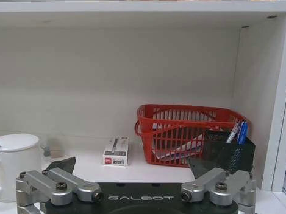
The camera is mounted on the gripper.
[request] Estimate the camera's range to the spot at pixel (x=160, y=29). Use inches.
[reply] Approximately 25.6 in
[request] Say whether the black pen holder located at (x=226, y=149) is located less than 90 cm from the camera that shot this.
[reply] Yes
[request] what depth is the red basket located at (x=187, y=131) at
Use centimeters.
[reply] Approximately 52.3 cm
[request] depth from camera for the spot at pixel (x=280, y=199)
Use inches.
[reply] Approximately 17.8 in
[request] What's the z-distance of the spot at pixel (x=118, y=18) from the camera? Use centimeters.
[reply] Approximately 49.5 cm
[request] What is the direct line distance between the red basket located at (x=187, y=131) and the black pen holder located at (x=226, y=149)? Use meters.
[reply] Approximately 0.120 m
